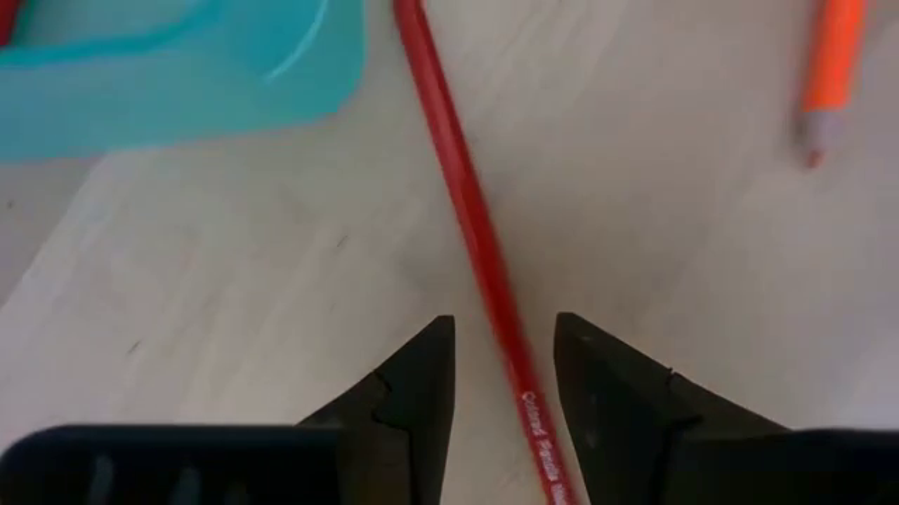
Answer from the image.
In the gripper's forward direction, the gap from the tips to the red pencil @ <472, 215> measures 0.7 inches.
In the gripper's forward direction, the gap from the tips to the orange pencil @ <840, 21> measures 0.9 inches.
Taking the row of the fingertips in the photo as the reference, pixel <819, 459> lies below it.
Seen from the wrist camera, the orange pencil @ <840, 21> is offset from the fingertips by 3.2 inches right.
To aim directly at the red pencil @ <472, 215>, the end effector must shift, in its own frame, up.
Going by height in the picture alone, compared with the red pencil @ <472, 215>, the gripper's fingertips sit lower.
